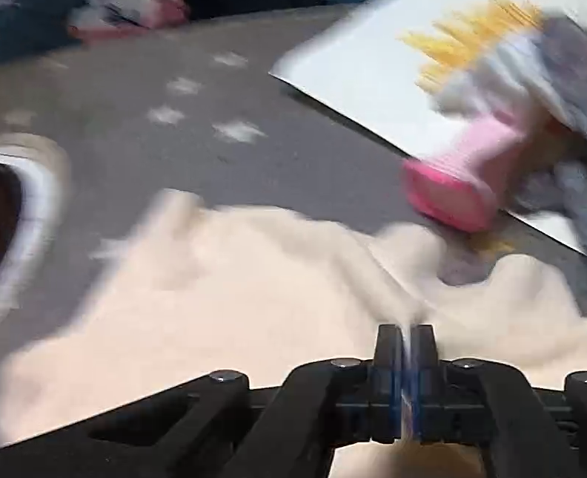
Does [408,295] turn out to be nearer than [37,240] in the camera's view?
Yes

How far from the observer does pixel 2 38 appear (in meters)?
1.35

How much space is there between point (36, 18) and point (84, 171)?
1.44 m

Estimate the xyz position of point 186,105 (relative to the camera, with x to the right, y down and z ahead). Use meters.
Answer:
(-0.083, -0.099, 0.406)

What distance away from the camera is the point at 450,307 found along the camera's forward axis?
168mm

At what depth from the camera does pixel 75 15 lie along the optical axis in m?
1.62

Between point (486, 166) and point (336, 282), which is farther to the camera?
point (486, 166)

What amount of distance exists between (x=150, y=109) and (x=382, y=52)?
184mm

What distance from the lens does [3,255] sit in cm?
31.5

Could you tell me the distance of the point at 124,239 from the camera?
29.8 cm

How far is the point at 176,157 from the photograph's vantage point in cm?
35.2

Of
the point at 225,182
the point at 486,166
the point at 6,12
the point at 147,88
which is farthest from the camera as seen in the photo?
the point at 6,12

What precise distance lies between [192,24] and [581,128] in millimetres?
1391

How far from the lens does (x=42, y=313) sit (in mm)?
268

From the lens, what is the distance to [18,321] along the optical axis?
10.50 inches

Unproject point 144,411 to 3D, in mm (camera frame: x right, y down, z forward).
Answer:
(-24, 27, 83)

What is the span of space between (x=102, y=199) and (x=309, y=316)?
19.8cm

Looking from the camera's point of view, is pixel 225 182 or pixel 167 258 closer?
pixel 167 258

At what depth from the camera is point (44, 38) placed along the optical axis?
152.6cm

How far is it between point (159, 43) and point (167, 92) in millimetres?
125

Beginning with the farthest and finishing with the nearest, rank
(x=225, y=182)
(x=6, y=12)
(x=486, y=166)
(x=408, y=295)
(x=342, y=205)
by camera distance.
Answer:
1. (x=6, y=12)
2. (x=225, y=182)
3. (x=342, y=205)
4. (x=486, y=166)
5. (x=408, y=295)

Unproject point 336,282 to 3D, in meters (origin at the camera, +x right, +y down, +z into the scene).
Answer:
(0.015, 0.015, 0.193)

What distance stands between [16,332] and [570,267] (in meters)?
0.27
